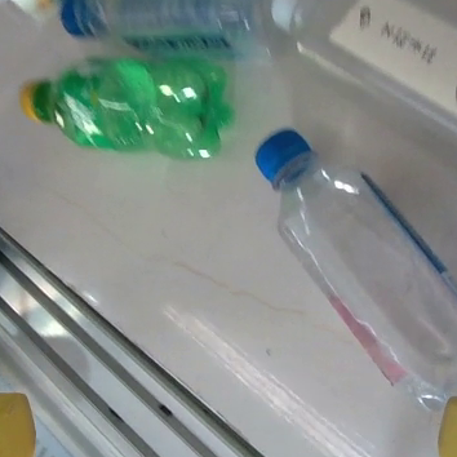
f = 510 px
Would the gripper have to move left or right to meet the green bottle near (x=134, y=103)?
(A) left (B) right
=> (A)
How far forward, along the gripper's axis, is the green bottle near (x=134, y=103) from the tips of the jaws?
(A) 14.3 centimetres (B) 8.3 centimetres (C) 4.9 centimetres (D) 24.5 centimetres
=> (D)
